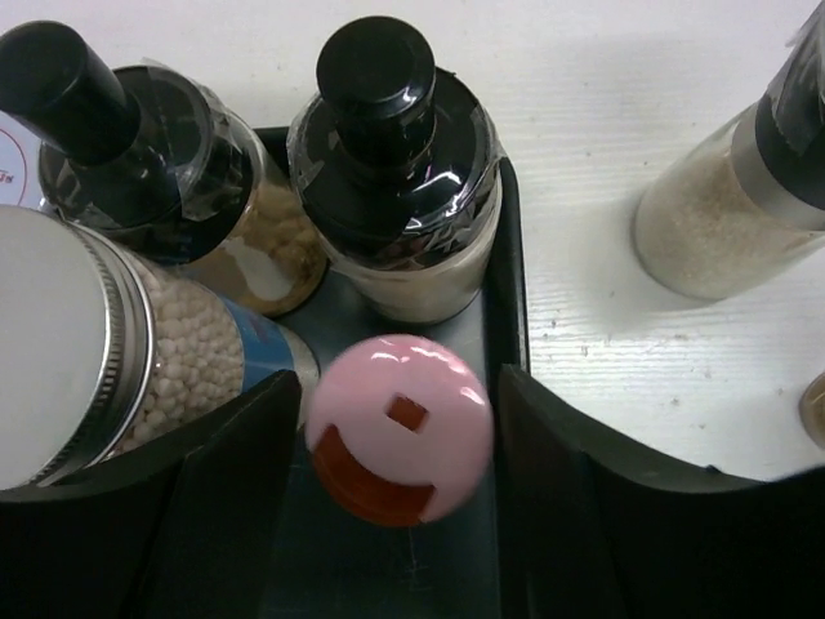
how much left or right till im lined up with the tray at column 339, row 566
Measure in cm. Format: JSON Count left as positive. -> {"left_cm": 2.8}
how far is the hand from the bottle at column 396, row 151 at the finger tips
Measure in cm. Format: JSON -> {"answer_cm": 6.5}
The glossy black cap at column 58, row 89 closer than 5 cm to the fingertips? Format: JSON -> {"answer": false}
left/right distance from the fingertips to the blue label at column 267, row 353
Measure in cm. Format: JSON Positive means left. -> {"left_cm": 4.5}
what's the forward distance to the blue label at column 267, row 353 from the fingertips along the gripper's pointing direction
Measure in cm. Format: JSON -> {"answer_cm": 2.0}
